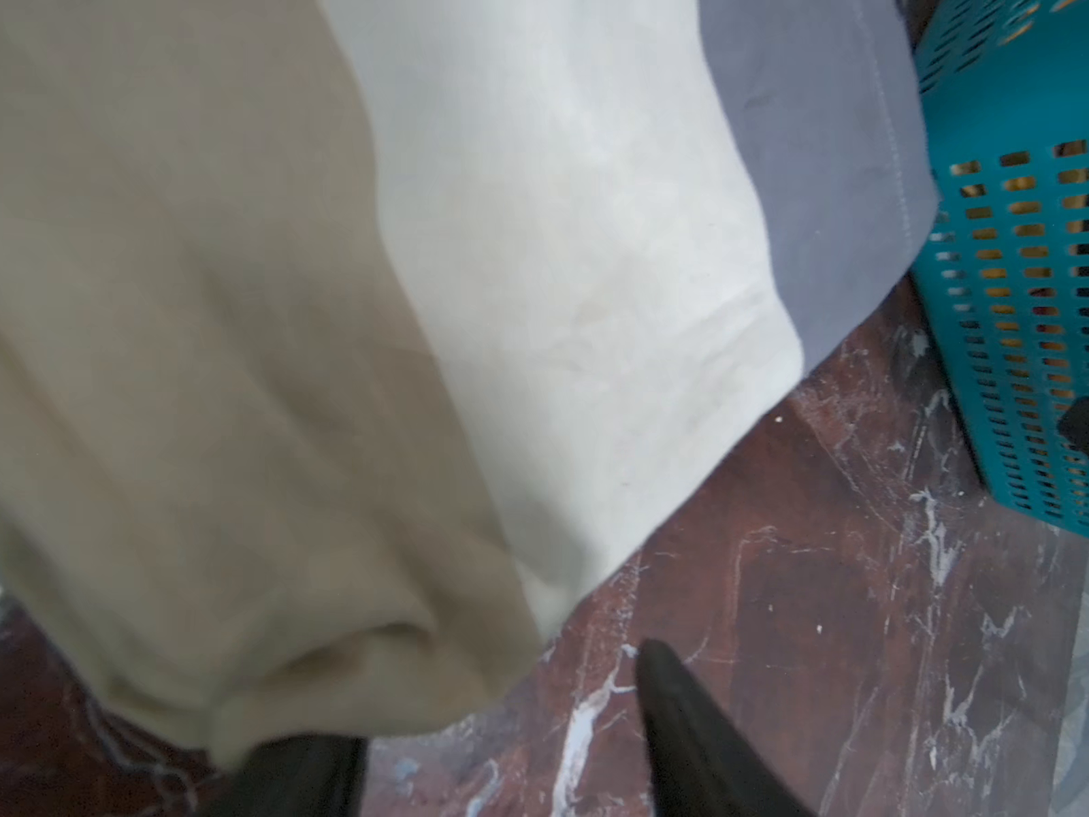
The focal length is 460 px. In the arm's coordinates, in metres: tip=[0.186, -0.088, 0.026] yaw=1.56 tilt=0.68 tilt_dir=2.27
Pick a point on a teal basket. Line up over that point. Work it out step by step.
Teal basket: pixel (1037, 265)
Going straight down, the gripper lands at: (460, 622)
Offset right in the image: about 0.236 m
Offset up in the image: about 0.099 m
Image right, in the arm's axes = (cos(yaw), sin(yaw)) = (cos(1.56), sin(1.56)) = (0.011, 1.000)
Image up, in the arm's axes = (-sin(yaw), cos(yaw)) = (-1.000, 0.011)
Move = offset right * image right + offset up * image up = 0.236 * (0.011, 1.000) + 0.099 * (-1.000, 0.011) = (-0.096, 0.237) m
New position = tip + move = (0.186, -0.088) + (-0.096, 0.237) = (0.090, 0.149) m
Length of the move = sqrt((-0.096)^2 + 0.237^2) = 0.256 m
Lined up already (within 0.02 m)? 0.256 >= 0.02, so no
